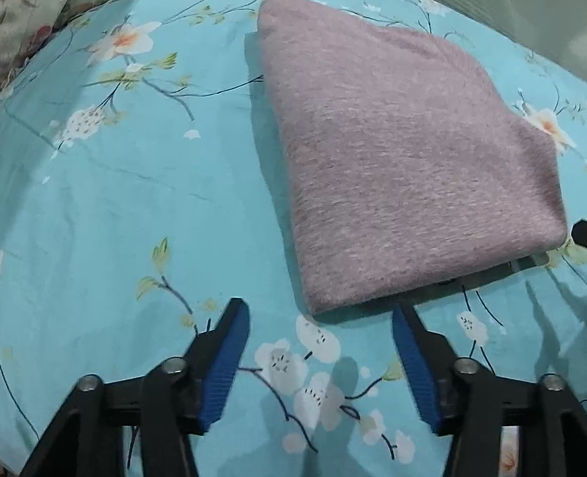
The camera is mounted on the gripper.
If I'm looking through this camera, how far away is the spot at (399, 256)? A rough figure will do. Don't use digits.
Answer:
six inches
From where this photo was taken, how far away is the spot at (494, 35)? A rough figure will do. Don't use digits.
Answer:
sixteen inches
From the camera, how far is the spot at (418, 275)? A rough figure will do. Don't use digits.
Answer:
six inches
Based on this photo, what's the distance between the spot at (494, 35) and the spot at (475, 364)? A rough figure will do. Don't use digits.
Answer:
twenty-five inches
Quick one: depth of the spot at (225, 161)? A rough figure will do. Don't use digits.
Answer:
eight inches
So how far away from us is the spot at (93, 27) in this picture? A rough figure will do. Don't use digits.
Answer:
twelve inches
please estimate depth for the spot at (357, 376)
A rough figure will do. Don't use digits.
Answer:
six inches
